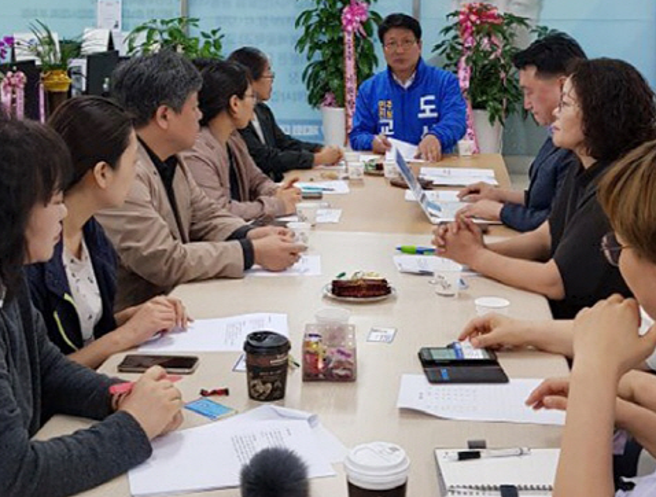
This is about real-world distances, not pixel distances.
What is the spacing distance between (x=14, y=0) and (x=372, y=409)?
7.91 metres

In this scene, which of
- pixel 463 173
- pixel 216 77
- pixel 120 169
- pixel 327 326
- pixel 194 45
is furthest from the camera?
pixel 194 45

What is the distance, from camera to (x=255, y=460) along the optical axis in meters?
1.54

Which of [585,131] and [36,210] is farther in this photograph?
[585,131]

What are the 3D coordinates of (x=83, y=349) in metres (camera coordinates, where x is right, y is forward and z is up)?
(-0.53, 2.30, -0.22)

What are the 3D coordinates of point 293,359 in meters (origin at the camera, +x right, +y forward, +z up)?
(-0.07, 2.20, -0.23)

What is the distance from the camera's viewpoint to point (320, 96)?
28.1 feet

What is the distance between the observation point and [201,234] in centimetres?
353

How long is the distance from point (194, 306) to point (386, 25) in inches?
141

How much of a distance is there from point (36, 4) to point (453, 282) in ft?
23.2

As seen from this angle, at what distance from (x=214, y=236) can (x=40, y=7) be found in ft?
20.0

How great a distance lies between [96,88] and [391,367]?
4209 millimetres

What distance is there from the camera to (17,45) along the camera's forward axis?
20.3 feet

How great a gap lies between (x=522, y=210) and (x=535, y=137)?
499 centimetres

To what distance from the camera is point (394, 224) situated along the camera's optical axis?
3795 millimetres

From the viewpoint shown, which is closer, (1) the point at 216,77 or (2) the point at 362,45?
(1) the point at 216,77

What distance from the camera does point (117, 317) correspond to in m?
2.60

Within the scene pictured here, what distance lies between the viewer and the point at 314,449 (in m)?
1.73

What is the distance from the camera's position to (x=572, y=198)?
120 inches

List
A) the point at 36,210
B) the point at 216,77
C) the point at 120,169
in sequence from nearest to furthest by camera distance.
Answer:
the point at 36,210, the point at 120,169, the point at 216,77

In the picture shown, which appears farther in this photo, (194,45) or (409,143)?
(194,45)

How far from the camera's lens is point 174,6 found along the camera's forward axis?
8.82 metres

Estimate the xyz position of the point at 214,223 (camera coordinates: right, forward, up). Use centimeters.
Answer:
(-38, 354, 9)
